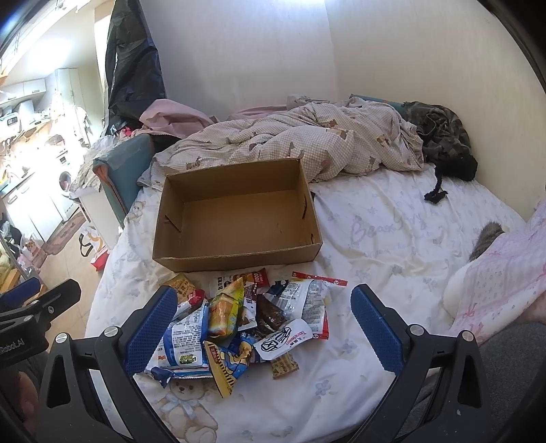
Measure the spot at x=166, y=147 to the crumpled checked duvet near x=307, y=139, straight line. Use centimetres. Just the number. 79.2
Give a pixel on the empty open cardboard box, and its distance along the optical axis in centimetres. x=239, y=259, 33.5 cm
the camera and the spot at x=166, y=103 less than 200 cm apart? yes
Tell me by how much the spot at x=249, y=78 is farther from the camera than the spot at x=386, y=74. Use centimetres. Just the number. 39.7
